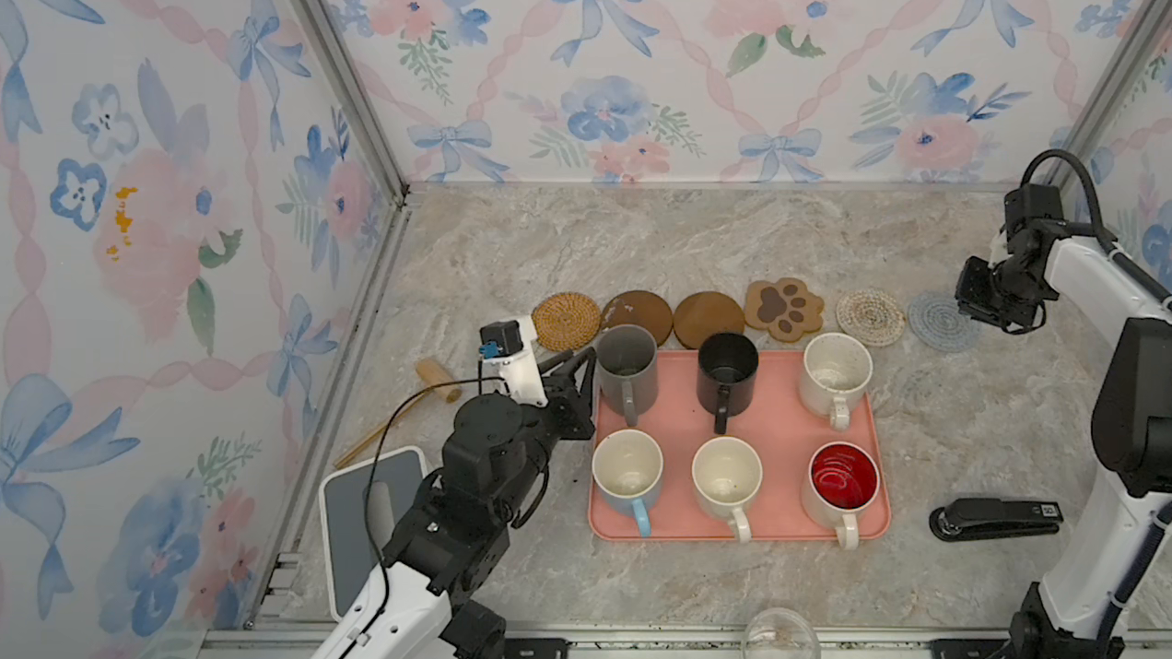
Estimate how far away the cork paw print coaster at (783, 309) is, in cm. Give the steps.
Real size ≈ 12.0 cm
Edge pixels: (744, 309), (822, 309)
Apparent size = 822 - 744 = 78 px
Focal length ≈ 690 px
Depth = focal length · real size / apparent size = 690 · 12.0 / 78 = 106.2 cm
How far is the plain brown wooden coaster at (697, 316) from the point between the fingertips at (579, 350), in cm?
30.3
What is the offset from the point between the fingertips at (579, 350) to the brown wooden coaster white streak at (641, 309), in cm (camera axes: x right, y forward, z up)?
5.3, 27.8, 2.7
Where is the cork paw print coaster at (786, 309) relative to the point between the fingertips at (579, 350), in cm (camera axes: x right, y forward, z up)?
27.6, 28.1, 2.6
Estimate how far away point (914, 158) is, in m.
1.221
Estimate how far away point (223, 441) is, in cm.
80.1
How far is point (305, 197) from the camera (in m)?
0.990
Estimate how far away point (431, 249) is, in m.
1.145
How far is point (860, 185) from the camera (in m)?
1.254
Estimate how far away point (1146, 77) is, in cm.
102.9
